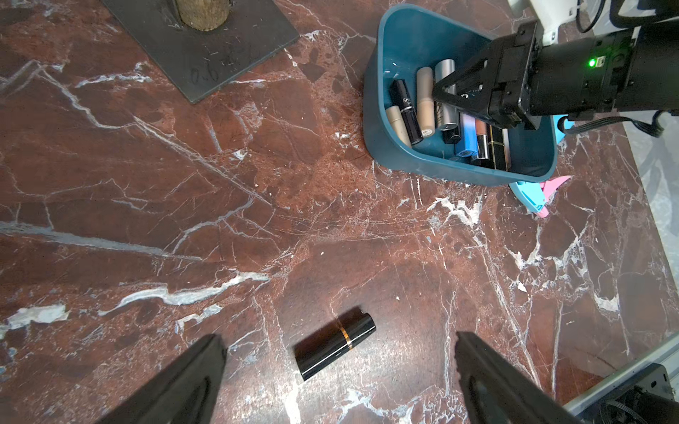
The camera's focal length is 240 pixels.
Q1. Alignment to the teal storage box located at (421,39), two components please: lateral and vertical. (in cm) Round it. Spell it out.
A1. Right by ten centimetres, up by thirteen centimetres.

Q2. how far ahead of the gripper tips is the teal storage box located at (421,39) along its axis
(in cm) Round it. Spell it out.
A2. Twenty-eight centimetres.

